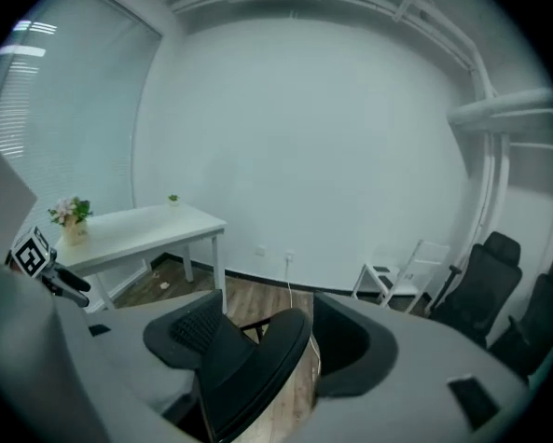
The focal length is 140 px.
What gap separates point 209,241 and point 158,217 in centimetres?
65.1

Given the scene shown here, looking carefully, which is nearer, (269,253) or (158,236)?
(158,236)

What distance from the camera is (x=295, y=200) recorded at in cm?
105.3

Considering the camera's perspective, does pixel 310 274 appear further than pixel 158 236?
Yes

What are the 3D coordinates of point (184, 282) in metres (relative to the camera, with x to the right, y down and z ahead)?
(-0.854, 0.570, 1.102)

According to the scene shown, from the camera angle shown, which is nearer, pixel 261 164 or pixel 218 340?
pixel 218 340

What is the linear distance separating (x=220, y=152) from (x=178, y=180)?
19.35 inches

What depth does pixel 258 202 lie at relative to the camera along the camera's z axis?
1084 millimetres

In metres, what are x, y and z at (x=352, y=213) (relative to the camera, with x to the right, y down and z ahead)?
(0.598, -0.065, 1.035)

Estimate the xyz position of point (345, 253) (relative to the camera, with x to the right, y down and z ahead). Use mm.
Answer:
(593, 271, 1138)

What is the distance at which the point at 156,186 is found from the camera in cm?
111.9

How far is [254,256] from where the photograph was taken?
1226mm

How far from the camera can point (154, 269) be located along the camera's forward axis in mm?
1111

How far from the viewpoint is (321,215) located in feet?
3.501

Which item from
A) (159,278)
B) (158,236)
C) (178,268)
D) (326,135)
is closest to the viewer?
(158,236)

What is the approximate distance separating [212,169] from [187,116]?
0.560 metres

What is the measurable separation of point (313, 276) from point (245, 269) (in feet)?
2.093

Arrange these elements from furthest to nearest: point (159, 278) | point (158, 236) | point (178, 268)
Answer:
point (178, 268)
point (159, 278)
point (158, 236)

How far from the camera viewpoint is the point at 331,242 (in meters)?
1.121

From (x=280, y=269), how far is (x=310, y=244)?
1.158 feet

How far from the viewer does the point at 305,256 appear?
1.183 m

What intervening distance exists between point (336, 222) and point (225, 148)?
1044 millimetres

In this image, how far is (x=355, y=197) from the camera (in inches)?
39.30
